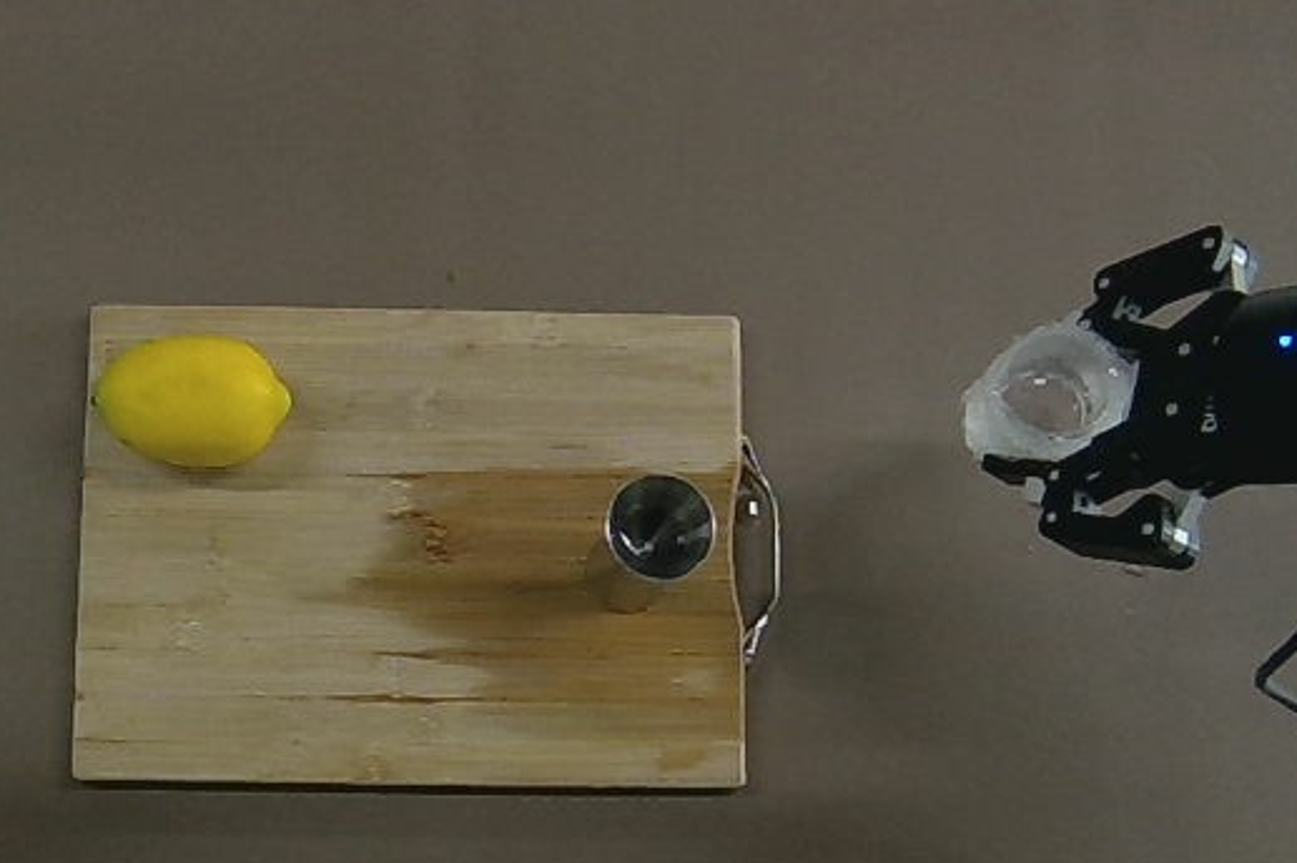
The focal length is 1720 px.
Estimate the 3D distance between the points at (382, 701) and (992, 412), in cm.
32.0
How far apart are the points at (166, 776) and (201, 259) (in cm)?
27.3
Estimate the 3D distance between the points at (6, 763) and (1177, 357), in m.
0.572
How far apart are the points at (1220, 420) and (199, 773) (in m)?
0.490
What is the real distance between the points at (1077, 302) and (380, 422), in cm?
37.2
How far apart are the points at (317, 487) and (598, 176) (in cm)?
23.1
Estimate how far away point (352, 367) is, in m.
0.880
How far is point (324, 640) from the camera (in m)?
0.858
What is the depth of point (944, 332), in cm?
90.4
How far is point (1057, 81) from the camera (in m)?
0.927
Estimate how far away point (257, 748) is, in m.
0.853
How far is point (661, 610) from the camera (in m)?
0.861
